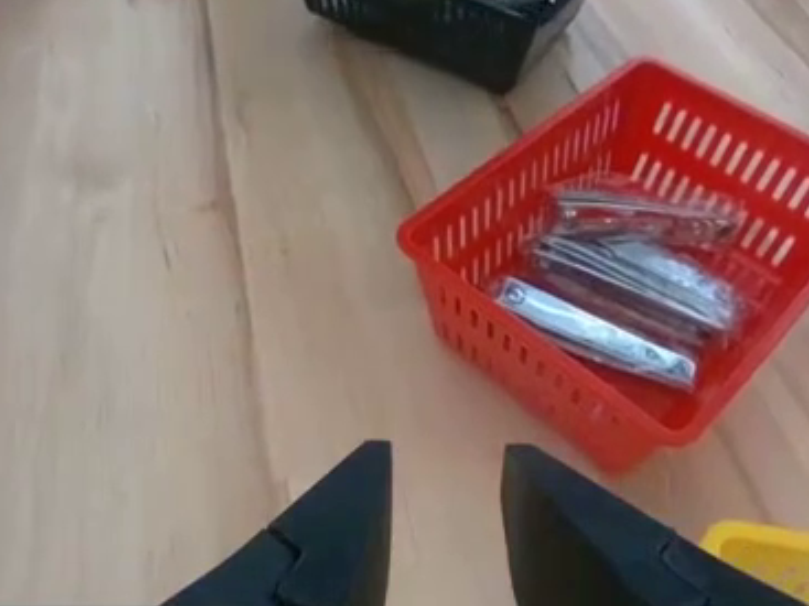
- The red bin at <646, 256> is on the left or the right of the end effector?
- right
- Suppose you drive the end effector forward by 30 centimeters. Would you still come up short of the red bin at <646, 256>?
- no
